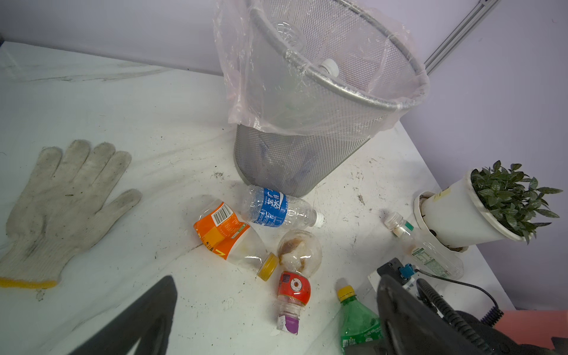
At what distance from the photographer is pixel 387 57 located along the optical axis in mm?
334

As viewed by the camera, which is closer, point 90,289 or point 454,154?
point 90,289

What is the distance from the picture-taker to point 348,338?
1.037 feet

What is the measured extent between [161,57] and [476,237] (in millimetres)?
879

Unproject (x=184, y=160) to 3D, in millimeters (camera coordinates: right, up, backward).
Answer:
(-193, 27, -409)

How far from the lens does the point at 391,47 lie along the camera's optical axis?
1.079ft

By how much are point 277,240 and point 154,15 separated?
54.5cm

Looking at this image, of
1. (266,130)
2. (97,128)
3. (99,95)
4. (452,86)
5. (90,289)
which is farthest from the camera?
(452,86)

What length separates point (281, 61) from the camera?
0.194 meters

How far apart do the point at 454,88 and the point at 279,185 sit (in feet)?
2.369

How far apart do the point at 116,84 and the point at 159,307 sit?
1.767 ft

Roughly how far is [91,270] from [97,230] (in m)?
0.052

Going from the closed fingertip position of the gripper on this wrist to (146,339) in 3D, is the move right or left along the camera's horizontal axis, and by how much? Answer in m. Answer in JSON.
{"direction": "left", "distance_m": 0.051}

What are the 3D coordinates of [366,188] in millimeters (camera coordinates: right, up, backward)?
(236, -36, -539)

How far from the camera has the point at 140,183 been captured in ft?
1.181

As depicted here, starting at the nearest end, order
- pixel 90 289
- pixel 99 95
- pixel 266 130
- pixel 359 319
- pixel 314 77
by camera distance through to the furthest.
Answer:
pixel 314 77
pixel 266 130
pixel 90 289
pixel 359 319
pixel 99 95

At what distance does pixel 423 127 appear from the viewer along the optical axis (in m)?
0.768

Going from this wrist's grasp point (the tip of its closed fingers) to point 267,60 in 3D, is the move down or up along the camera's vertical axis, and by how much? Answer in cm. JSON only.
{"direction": "up", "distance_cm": 15.9}

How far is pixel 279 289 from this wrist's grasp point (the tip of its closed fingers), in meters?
0.252

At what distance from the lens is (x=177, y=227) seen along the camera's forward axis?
1.128 feet

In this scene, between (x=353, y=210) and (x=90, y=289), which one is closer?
(x=90, y=289)

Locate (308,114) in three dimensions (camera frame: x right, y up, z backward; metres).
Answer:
(0.033, 0.061, -0.218)

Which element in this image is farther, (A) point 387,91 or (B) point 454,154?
(B) point 454,154

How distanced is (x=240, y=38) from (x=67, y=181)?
1.152ft

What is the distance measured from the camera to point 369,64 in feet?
1.164

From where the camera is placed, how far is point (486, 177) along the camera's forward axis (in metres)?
0.429

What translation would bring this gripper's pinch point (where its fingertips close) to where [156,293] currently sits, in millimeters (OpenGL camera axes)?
(-49, 6, 14)
